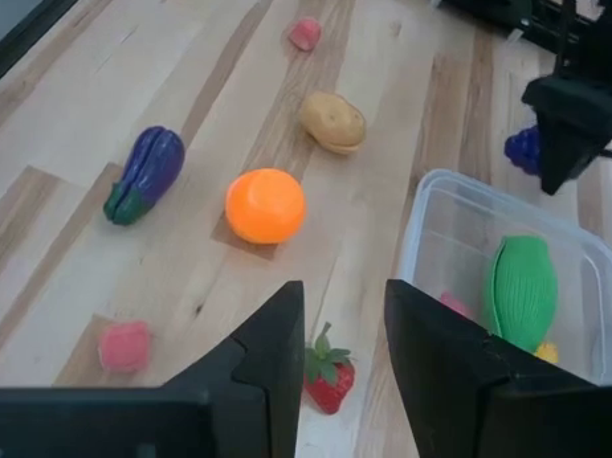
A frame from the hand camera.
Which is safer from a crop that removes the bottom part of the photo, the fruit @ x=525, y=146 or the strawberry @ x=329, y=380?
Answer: The fruit.
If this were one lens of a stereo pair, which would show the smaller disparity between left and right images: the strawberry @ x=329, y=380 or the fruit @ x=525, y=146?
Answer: The fruit.
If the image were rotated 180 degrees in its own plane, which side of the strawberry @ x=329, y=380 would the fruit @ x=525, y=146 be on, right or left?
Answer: Left.
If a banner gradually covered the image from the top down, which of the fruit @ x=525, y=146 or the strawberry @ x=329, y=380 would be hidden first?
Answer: The fruit.
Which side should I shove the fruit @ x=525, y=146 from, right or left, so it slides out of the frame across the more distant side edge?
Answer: Right.
